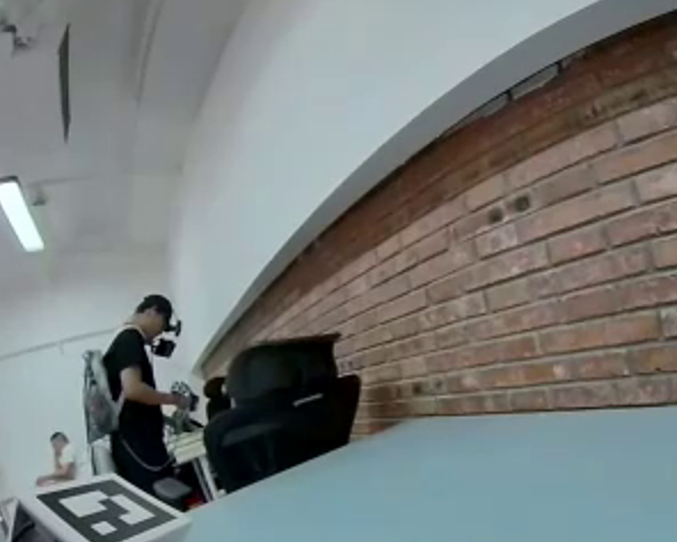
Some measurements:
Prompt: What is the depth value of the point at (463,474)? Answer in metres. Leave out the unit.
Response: 0.394

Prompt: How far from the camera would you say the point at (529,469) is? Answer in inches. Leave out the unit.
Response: 13.0

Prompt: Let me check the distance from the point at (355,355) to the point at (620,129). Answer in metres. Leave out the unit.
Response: 0.999

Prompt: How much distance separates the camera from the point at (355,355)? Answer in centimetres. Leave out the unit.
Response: 119.9

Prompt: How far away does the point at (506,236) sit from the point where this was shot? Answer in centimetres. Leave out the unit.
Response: 67.0

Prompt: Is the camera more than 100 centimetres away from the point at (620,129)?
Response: no

